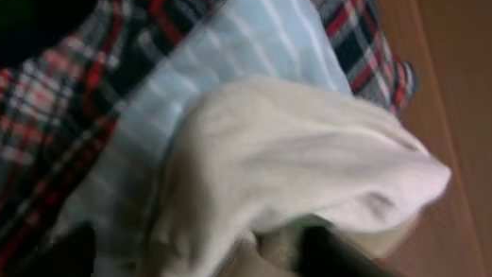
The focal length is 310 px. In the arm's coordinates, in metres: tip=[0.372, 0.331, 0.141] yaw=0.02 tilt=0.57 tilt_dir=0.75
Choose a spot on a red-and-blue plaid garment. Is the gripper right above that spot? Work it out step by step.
Red-and-blue plaid garment: pixel (25, 116)
Where the gripper would land: (202, 235)
Error right in the picture ≈ -0.052 m
Error up in the picture ≈ 0.033 m
Picture right, in the arm's axes = (cos(yaw), sin(yaw)) = (cos(0.02), sin(0.02)) = (1.000, 0.020)
Picture up, in the arm's axes = (-sin(yaw), cos(yaw)) = (-0.020, 1.000)
Move = error right × picture right + error up × picture up = -0.052 × (1.000, 0.020) + 0.033 × (-0.020, 1.000) = (-0.053, 0.032) m
New position = tip + move = (0.372, 0.331) + (-0.053, 0.032) = (0.319, 0.363) m
Distance to move = √((-0.053)² + 0.032²) = 0.062 m
Lined up (within 0.02 m)? 0.062 ≥ 0.02, so no
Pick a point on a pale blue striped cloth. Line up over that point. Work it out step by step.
Pale blue striped cloth: pixel (213, 60)
Where the gripper would land: (202, 235)
Error right in the picture ≈ 0.022 m
Error up in the picture ≈ 0.059 m
Picture right, in the arm's axes = (cos(yaw), sin(yaw)) = (cos(0.02), sin(0.02)) = (1.000, 0.020)
Picture up, in the arm's axes = (-sin(yaw), cos(yaw)) = (-0.020, 1.000)
Move = error right × picture right + error up × picture up = 0.022 × (1.000, 0.020) + 0.059 × (-0.020, 1.000) = (0.021, 0.059) m
New position = tip + move = (0.372, 0.331) + (0.021, 0.059) = (0.393, 0.390) m
Distance to move = √(0.021² + 0.059²) = 0.063 m
Lined up already (within 0.02 m)? 0.063 ≥ 0.02, so no
